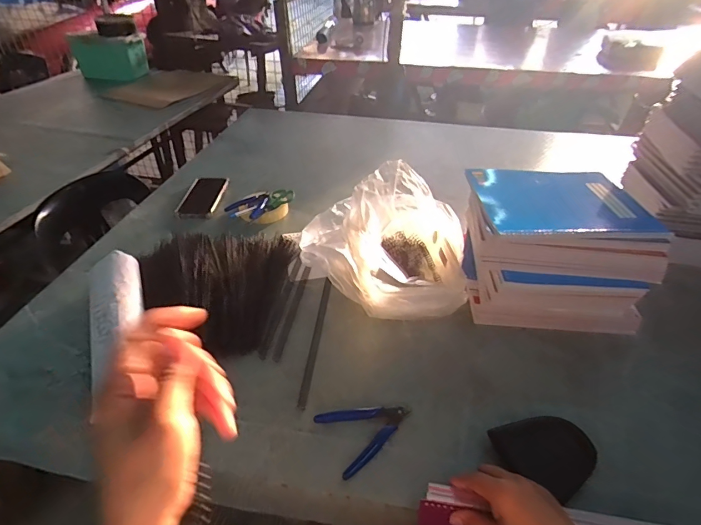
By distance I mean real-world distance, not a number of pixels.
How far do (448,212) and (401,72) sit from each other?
1.527m

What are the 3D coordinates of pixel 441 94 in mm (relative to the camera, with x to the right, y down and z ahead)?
(581, -1079, 2613)

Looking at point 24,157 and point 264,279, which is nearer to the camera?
point 264,279

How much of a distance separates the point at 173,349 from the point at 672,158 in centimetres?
95.5

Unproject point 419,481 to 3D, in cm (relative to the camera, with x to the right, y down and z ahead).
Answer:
(7.9, 25.2, 47.0)

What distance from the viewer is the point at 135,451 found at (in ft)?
0.732

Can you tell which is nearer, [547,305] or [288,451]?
[288,451]

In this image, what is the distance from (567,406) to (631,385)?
119mm

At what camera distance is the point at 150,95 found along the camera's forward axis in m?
2.199

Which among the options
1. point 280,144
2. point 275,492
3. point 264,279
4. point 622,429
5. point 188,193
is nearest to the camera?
point 275,492

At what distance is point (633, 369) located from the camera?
0.599 metres

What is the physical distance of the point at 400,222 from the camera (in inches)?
33.85

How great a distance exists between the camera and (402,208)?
846 mm

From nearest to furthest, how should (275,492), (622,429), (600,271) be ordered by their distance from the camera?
1. (275,492)
2. (622,429)
3. (600,271)

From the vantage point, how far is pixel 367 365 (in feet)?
1.967

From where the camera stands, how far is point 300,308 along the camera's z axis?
683mm

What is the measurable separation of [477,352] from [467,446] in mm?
164

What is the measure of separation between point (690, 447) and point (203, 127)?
277.9cm

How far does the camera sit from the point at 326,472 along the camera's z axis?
1.582ft

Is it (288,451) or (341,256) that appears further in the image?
(341,256)

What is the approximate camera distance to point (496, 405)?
556mm

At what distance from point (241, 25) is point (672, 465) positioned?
9.218 feet

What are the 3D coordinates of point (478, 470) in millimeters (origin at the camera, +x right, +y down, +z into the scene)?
(132, 216, 422)
